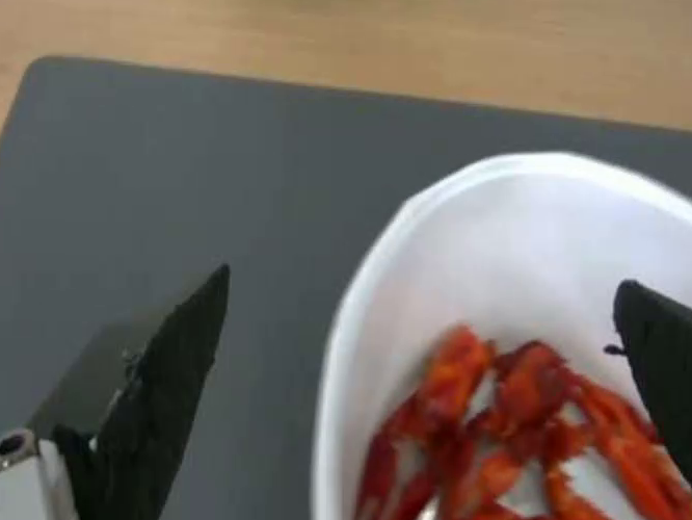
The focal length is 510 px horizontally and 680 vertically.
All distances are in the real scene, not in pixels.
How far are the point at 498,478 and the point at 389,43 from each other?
1.056 ft

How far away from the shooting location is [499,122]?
41.0cm

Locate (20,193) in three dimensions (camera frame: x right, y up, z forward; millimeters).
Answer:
(-190, 29, 309)

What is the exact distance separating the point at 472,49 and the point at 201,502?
1.220 feet

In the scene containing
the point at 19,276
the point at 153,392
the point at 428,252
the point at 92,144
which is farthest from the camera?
the point at 92,144

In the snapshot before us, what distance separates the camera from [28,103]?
1.140 ft

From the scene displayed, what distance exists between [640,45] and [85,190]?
527mm

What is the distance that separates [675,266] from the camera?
0.730 feet

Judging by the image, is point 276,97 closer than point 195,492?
No

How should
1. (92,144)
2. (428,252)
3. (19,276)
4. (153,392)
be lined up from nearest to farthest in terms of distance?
(153,392), (428,252), (19,276), (92,144)

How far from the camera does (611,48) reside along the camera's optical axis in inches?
19.77

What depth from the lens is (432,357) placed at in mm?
230

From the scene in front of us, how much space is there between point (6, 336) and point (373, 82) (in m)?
0.281

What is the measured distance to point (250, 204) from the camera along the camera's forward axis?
32.9 centimetres

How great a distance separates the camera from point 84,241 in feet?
0.975

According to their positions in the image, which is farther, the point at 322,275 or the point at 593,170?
the point at 322,275

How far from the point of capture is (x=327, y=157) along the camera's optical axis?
1.182ft

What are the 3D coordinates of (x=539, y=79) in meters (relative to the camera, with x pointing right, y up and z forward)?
(0.177, 0.123, 0.453)

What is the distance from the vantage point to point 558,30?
505 millimetres

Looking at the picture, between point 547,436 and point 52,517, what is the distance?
0.681ft

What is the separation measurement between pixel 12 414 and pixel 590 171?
28.4 centimetres

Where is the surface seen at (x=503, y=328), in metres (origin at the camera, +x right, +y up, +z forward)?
(0.079, -0.025, 0.246)

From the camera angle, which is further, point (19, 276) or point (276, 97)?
point (276, 97)
